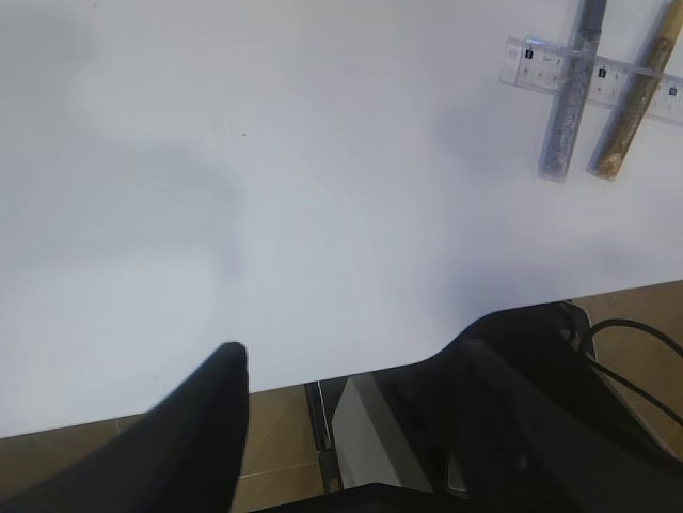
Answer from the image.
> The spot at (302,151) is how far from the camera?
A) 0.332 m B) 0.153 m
A
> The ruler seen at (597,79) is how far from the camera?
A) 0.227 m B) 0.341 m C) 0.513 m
B
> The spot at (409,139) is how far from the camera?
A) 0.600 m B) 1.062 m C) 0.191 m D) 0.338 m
D
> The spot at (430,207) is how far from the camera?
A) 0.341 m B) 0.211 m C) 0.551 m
A
